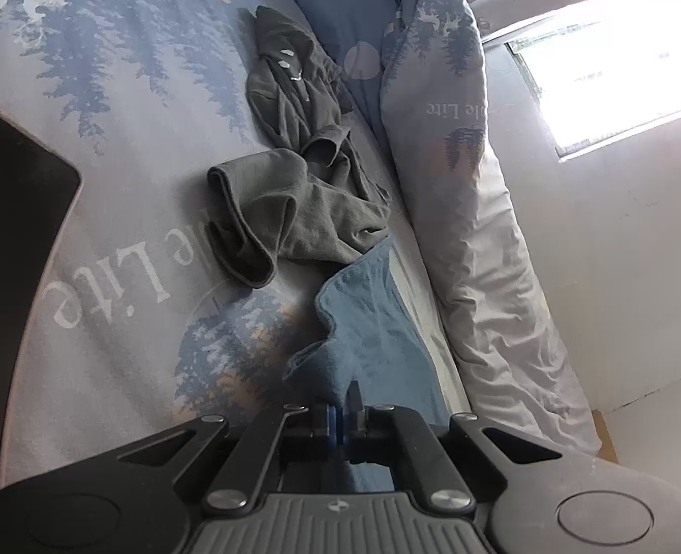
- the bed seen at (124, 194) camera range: 0.165 meters
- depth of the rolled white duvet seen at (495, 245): 0.796 meters
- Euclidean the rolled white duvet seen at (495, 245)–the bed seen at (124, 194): 0.776 meters
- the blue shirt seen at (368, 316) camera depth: 0.332 meters
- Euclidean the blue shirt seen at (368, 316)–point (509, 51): 1.240 meters
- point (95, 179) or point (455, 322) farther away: point (455, 322)
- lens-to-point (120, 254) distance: 0.153 meters
